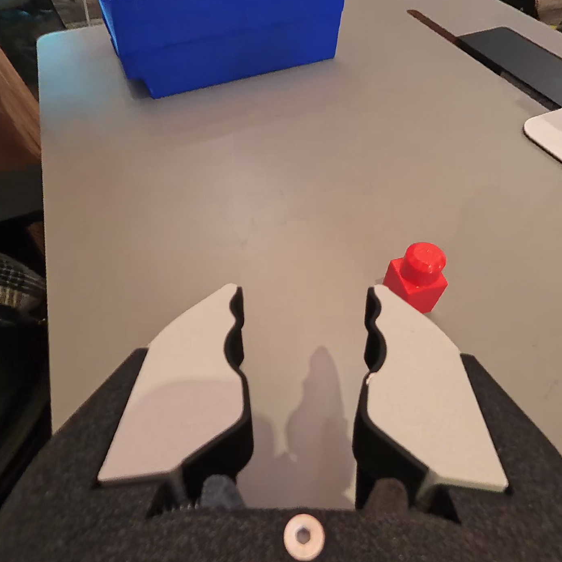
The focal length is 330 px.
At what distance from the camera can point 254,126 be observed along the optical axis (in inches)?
16.25

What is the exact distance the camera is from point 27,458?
0.854 feet

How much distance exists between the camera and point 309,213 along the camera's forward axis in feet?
1.056

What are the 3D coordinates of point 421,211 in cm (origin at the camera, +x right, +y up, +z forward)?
(13.8, 6.5, 31.4)

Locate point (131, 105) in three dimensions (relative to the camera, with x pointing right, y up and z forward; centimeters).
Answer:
(-18.5, 21.7, 45.4)

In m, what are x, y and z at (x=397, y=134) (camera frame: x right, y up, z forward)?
(0.138, 0.167, 0.388)

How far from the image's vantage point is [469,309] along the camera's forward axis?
247mm

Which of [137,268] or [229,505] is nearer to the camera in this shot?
[229,505]

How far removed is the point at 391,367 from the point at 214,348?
0.160 feet

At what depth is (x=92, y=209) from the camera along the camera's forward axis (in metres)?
0.344

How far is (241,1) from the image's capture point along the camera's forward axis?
1.335 feet

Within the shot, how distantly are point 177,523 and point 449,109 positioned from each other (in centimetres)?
49.4

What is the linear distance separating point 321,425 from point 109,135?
1.323 ft

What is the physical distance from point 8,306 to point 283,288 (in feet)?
0.787

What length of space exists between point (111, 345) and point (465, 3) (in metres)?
0.777

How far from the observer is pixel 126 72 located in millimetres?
422

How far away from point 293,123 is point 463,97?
0.224 meters

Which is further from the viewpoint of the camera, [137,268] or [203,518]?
[137,268]

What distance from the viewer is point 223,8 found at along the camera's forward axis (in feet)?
1.333

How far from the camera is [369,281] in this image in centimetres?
27.1
